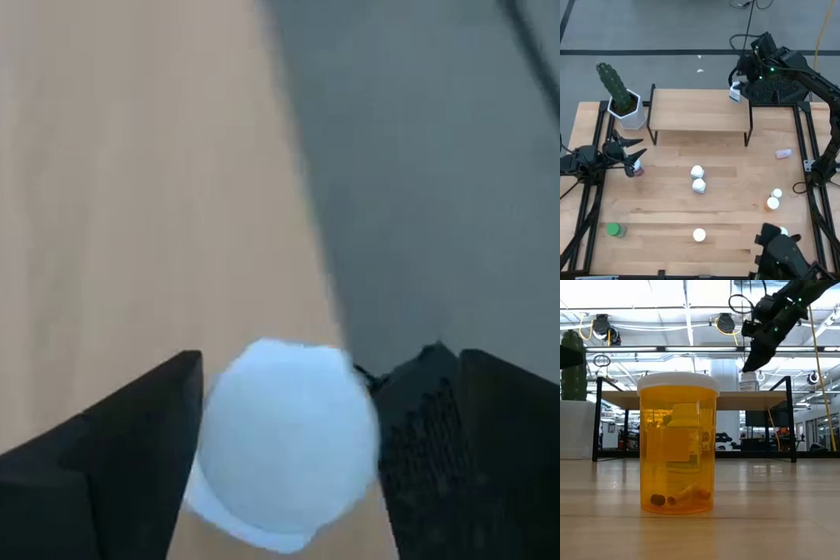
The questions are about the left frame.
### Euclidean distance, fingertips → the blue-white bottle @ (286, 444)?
Around 0.018 m

